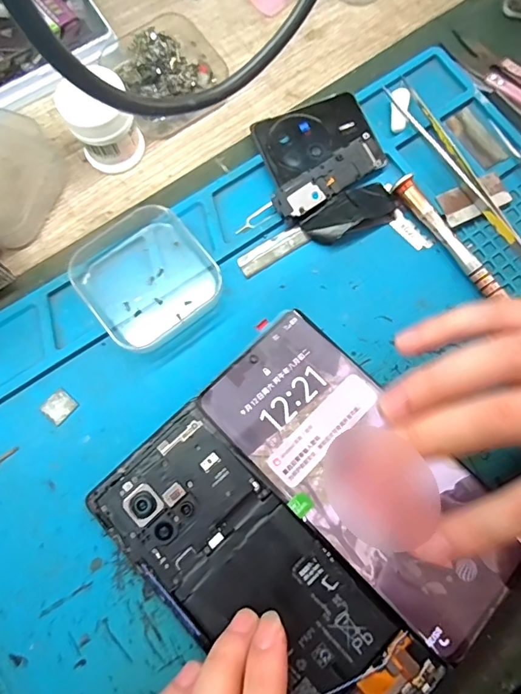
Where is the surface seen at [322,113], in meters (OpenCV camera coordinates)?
(0.035, -0.133, 0.260)

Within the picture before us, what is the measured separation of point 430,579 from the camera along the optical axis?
8.07 inches

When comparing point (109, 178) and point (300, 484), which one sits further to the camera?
point (109, 178)

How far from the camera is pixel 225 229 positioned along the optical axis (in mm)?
250

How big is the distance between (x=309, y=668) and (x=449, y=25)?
0.359m

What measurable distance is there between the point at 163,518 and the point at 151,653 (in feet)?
0.194

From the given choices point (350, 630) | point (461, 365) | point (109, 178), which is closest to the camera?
point (461, 365)

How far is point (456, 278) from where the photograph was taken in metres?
0.245

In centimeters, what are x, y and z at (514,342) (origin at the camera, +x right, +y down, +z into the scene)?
(9.5, -0.2, 17.1)

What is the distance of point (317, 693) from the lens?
0.196 m

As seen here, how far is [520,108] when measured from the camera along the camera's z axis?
10.40 inches

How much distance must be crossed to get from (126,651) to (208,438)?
0.101 metres

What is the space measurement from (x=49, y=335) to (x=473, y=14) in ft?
1.043

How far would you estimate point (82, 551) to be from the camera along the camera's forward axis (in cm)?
21.6

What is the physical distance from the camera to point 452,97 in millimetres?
269

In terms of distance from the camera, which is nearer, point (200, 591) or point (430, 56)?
point (200, 591)

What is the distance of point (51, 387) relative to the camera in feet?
0.757

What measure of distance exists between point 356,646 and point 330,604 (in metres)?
0.020

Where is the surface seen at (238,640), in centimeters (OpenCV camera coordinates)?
(-0.9, 11.9, 18.6)

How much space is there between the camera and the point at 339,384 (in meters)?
0.230

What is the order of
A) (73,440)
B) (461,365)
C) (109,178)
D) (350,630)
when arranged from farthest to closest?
(109,178)
(73,440)
(350,630)
(461,365)

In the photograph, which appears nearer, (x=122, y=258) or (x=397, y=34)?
(x=122, y=258)

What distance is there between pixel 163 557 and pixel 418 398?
0.134m
